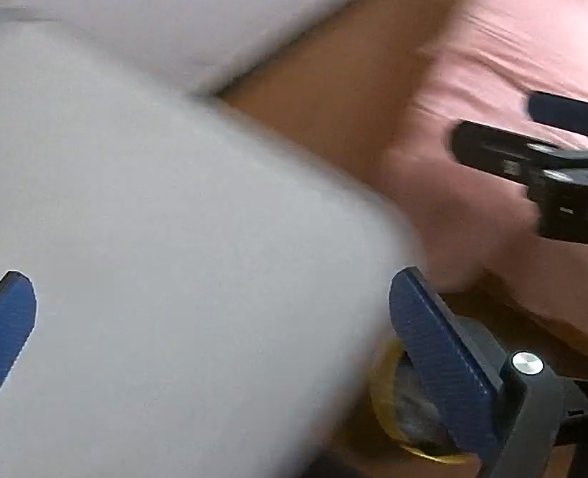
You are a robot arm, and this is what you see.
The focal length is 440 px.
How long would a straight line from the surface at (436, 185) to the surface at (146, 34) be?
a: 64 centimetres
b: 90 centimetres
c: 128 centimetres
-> a
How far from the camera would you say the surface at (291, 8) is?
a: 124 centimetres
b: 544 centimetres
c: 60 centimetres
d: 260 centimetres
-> a
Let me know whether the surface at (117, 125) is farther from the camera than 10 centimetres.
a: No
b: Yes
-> b
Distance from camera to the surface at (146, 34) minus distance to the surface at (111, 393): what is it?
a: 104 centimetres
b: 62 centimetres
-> b
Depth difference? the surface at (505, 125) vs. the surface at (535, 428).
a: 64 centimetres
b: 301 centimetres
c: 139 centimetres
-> a
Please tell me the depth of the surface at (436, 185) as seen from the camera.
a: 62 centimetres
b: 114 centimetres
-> a
